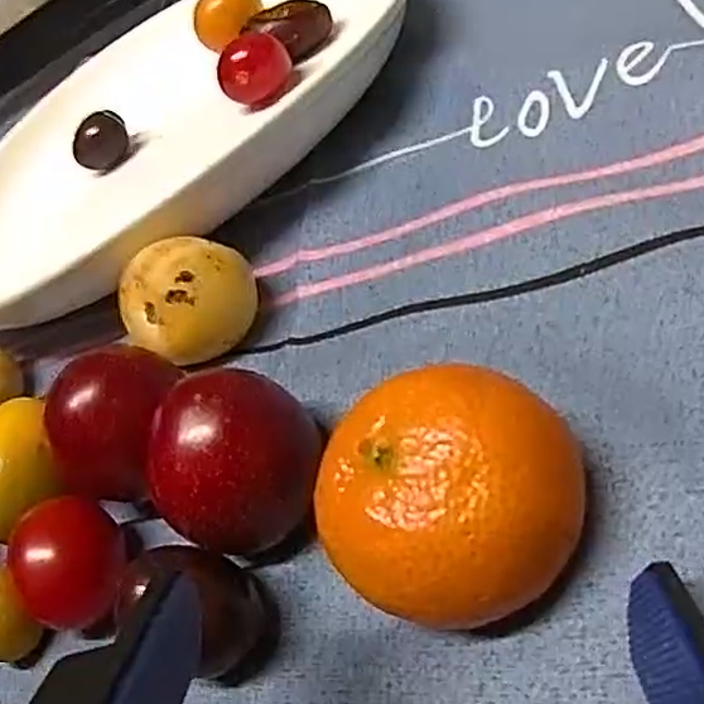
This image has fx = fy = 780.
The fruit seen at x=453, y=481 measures 4.4 cm across.
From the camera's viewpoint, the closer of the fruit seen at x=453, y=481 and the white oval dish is the fruit.
